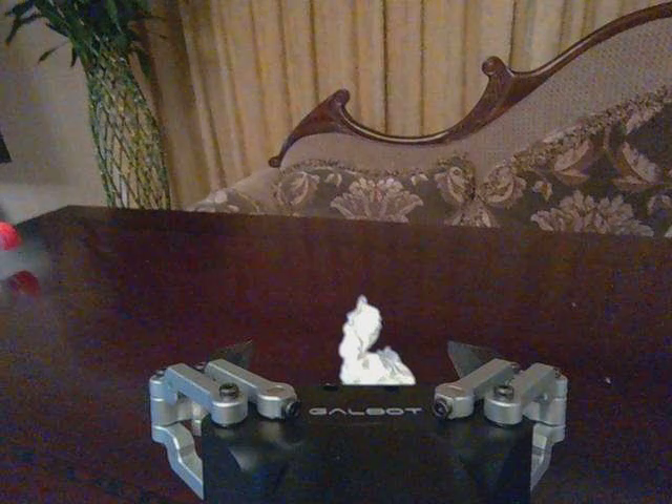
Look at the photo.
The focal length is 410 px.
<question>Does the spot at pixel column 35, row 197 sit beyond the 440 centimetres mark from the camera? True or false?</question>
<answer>false</answer>
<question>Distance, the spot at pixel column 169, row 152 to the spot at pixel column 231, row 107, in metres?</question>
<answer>0.572 metres</answer>
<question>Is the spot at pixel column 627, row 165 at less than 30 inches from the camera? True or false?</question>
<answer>false</answer>
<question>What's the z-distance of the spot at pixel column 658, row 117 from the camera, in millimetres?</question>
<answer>1088 millimetres</answer>
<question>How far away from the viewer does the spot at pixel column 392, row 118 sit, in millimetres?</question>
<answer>2114 millimetres</answer>
